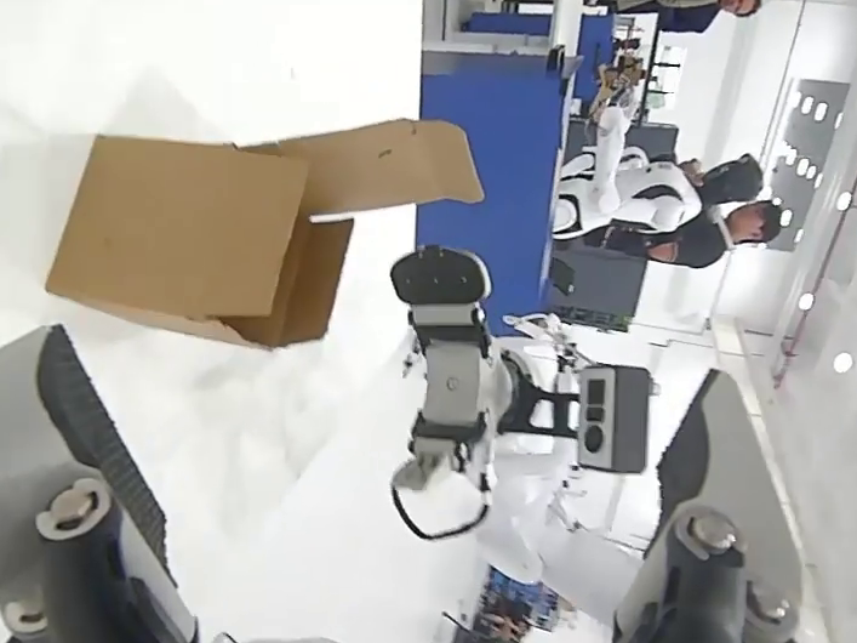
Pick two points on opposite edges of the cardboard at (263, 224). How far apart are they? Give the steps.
Actual span ≈ 9.7 cm
Edge pixels: (259, 147), (270, 347)
Span in the image = sqrt((270 - 259)^2 + (347 - 147)^2) = 200 px
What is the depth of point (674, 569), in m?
0.08
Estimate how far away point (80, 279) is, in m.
0.26
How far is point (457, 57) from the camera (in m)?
1.39
